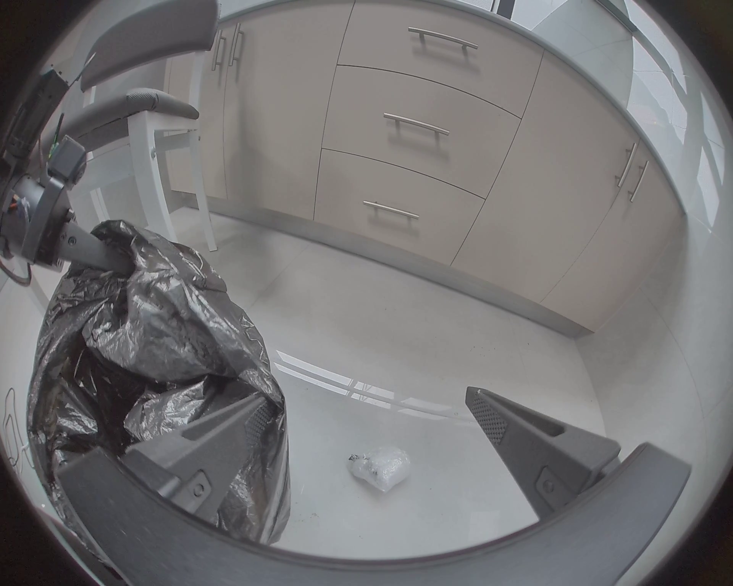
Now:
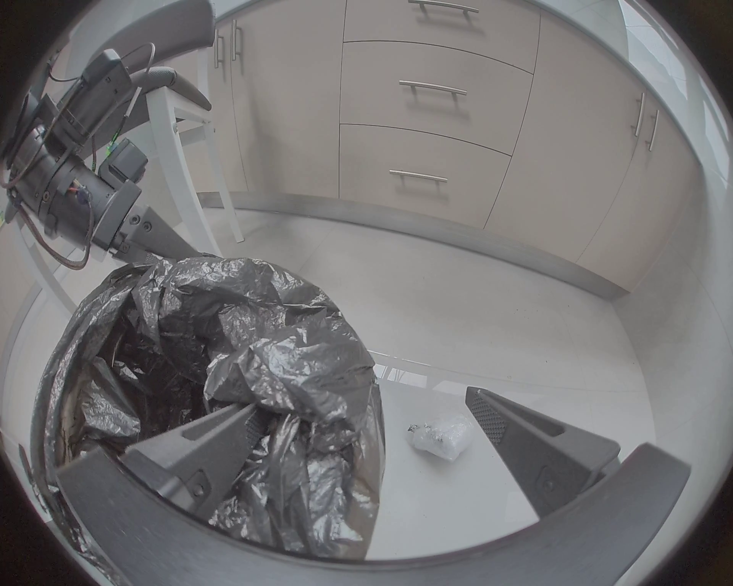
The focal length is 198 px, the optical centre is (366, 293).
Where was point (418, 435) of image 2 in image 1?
[357, 465]
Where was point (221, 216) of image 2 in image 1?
[198, 221]
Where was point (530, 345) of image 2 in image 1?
[482, 383]
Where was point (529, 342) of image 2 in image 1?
[481, 380]
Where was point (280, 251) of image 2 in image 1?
[250, 267]
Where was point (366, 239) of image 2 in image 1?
[336, 263]
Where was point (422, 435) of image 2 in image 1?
[360, 466]
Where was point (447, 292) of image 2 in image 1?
[406, 326]
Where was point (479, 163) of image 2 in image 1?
[452, 203]
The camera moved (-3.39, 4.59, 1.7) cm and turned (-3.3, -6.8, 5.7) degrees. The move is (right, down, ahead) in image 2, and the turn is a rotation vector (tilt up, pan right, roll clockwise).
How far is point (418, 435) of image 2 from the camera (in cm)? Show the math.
In image 1: (357, 465)
Lens distortion: too large to triangulate
Depth by eye: about 24.7 cm
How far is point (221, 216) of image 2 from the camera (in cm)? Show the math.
In image 1: (198, 221)
Lens distortion: too large to triangulate
Depth by eye: about 72.8 cm
